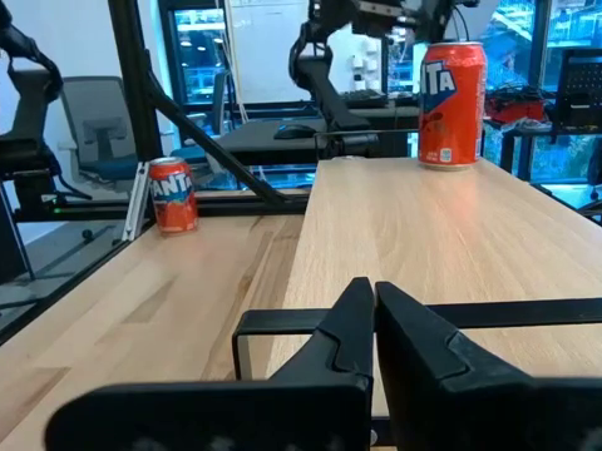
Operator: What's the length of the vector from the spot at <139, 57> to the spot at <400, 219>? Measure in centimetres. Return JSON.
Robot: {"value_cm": 60.6}
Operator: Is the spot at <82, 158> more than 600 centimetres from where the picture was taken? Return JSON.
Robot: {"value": false}
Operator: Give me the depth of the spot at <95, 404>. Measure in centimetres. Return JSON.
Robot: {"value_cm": 3.6}
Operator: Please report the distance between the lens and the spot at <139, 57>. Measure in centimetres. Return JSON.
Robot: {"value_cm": 70.2}
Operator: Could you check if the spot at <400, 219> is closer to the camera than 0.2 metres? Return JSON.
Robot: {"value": false}
